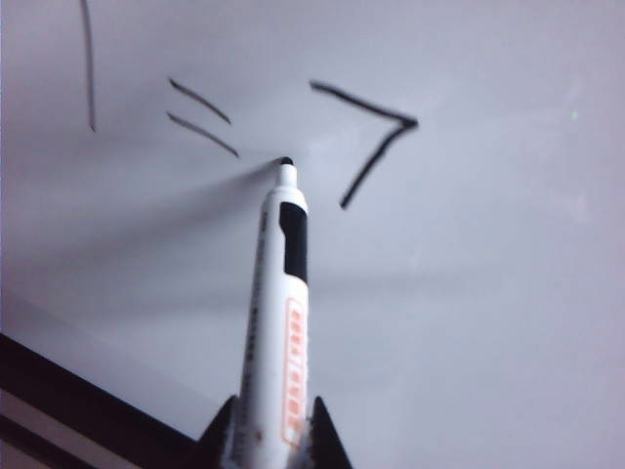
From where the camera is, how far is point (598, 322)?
0.15m

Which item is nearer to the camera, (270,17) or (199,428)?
(270,17)

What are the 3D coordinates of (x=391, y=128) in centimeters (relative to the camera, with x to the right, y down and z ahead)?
(2.3, -3.3, 14.0)

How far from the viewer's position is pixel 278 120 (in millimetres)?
154

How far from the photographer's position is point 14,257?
0.29m

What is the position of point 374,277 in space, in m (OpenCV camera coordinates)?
(0.023, 0.018, 0.182)

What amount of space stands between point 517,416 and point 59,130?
24.3 cm

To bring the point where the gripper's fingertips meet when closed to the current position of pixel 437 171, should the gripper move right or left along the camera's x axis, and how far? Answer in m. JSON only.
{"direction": "right", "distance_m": 0.047}

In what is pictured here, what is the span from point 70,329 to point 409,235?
28.6 centimetres

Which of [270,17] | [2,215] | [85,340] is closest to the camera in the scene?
[270,17]

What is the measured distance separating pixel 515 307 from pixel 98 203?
0.20m

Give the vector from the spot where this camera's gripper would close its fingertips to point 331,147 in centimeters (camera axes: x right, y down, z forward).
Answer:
(1.4, -6.7, 5.7)

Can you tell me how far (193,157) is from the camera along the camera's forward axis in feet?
0.59

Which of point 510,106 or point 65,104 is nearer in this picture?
point 510,106

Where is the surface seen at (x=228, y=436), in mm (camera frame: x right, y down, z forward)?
(-16, 36, 80)

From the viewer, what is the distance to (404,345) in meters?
0.20

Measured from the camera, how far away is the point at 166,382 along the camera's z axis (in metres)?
0.33

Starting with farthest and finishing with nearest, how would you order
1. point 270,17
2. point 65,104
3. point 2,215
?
point 2,215, point 65,104, point 270,17

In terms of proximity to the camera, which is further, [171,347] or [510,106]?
[171,347]

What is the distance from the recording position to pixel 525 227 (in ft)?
0.47

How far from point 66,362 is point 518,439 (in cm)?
35.1

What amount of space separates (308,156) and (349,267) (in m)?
0.05

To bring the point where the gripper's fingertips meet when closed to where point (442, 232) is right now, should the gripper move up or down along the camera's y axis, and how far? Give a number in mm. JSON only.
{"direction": "up", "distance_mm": 38}

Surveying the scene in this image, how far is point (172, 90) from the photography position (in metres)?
0.16

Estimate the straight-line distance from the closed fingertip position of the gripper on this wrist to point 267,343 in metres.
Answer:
0.01

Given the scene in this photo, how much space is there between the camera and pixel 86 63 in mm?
171

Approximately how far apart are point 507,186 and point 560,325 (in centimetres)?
6.1
